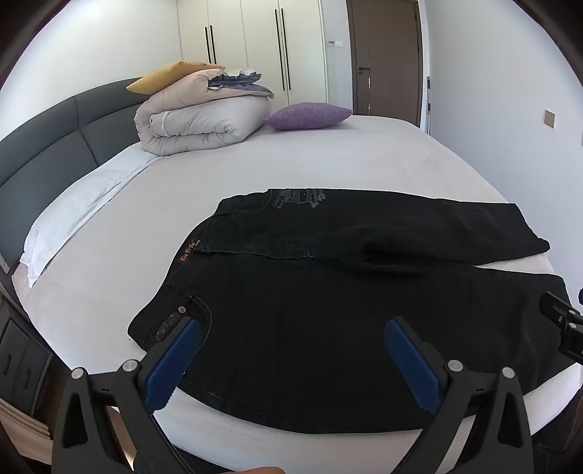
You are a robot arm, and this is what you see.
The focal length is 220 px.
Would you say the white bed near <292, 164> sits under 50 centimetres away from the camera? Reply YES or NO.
NO.
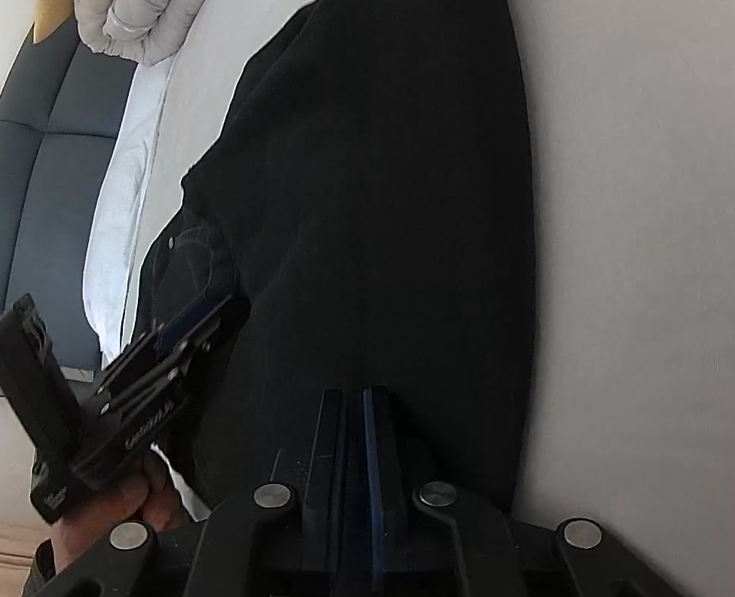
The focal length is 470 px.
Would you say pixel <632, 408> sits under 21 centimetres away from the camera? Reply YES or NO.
YES.
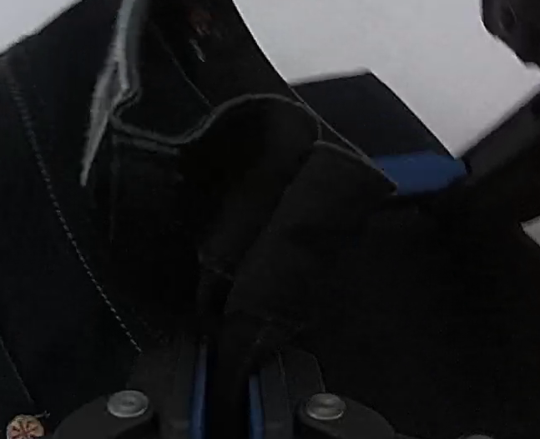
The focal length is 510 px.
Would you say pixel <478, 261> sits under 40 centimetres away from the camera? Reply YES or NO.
YES.
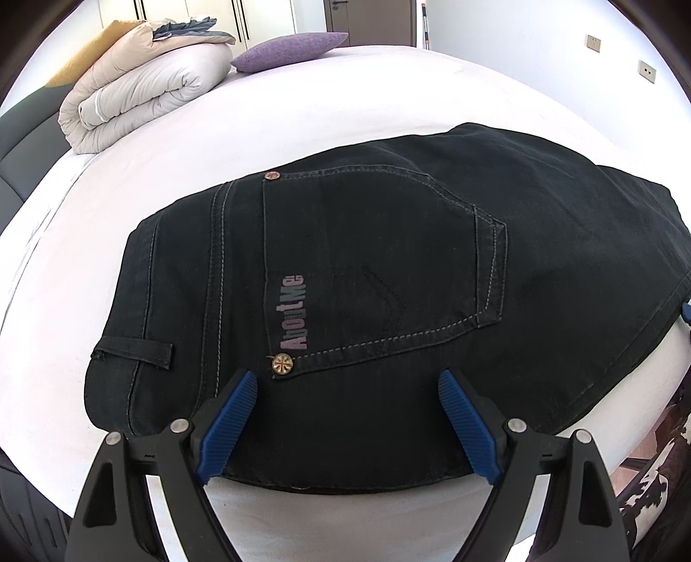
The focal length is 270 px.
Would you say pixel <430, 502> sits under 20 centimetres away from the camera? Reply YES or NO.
YES.
